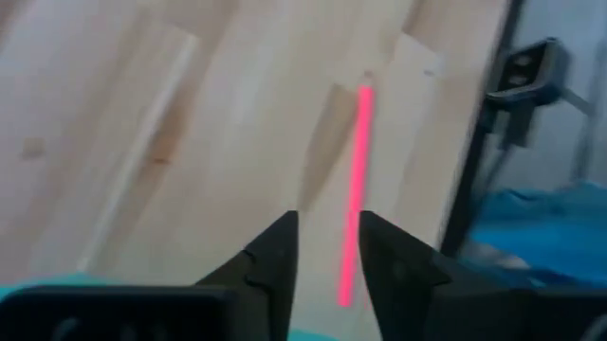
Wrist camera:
Operator: the depth at the pencil seen at (353,189)?
[A] 351 mm
[B] 229 mm
[C] 540 mm
Robot: B
Operator: the depth at the point at (75,103)?
[A] 174 mm
[B] 36 mm
[C] 79 mm
Robot: A
Operator: the depth at the point at (446,150)?
[A] 259 mm
[B] 131 mm
[C] 67 mm
[D] 510 mm
Robot: A
Operator: the depth at the point at (508,20)?
[A] 291 mm
[B] 2467 mm
[C] 1209 mm
[D] 593 mm
Robot: A
Operator: the depth at the point at (519,256)?
[A] 33 mm
[B] 132 mm
[C] 66 mm
[D] 263 mm
Robot: D
Operator: the depth at the point at (163,129)?
[A] 98 mm
[B] 51 mm
[C] 188 mm
[D] 360 mm
Robot: C
